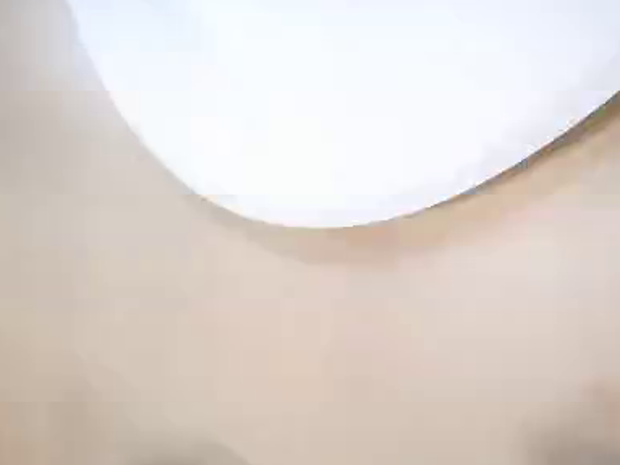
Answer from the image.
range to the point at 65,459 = 9.8 in
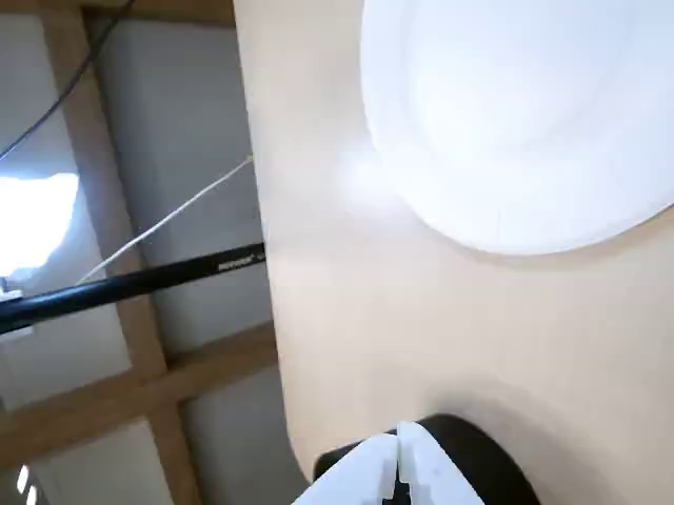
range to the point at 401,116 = 8.5 in
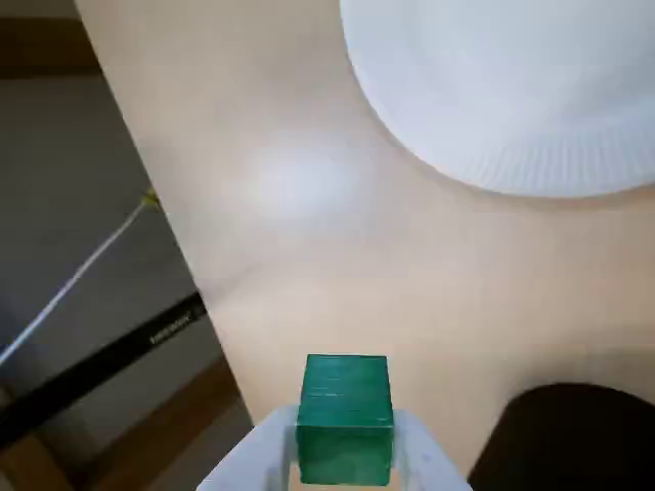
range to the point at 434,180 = 8.0 in
